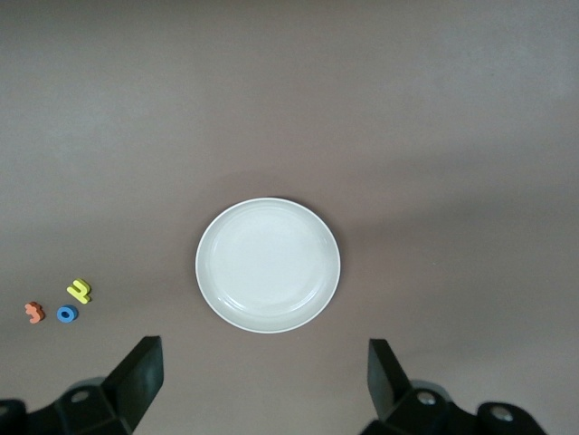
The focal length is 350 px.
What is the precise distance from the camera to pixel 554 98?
460mm

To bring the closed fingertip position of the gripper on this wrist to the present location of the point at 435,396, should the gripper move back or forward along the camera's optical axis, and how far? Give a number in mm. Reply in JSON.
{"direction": "back", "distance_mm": 60}

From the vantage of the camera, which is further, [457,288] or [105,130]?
[457,288]

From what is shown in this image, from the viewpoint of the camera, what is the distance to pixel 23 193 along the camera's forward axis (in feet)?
1.54

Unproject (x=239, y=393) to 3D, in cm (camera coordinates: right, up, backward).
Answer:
(-8.4, -27.9, -55.6)

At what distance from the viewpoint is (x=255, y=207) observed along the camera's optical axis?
47.5 centimetres

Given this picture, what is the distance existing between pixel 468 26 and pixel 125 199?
19.72 inches

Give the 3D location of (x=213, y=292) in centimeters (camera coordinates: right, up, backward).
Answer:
(-11.1, -10.4, -49.8)

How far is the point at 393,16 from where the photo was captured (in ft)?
1.42

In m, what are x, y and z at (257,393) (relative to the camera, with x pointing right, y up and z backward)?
(-0.055, -0.279, -0.557)

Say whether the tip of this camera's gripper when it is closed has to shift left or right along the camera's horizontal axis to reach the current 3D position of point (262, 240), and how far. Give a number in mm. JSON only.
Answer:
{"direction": "left", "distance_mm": 30}

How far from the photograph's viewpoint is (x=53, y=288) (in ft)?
1.66

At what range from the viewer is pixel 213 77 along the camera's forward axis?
44.3cm

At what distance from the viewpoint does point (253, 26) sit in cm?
43.1

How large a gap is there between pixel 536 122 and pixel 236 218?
1.394 feet

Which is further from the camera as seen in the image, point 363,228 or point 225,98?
point 363,228

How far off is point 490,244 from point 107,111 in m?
0.56

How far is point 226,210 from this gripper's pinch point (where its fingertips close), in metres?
0.31

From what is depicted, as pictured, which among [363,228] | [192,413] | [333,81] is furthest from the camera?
[192,413]

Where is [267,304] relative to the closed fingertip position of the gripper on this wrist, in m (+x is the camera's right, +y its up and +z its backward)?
(-0.025, -0.065, -0.351)

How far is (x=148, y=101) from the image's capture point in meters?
0.45

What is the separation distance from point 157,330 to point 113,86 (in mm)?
348

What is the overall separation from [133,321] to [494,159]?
0.57 meters

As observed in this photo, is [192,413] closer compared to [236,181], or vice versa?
[236,181]

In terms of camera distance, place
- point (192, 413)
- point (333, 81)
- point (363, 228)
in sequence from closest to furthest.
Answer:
point (333, 81)
point (363, 228)
point (192, 413)

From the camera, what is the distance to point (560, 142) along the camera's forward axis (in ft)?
1.55

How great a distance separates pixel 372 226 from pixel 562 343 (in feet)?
1.21
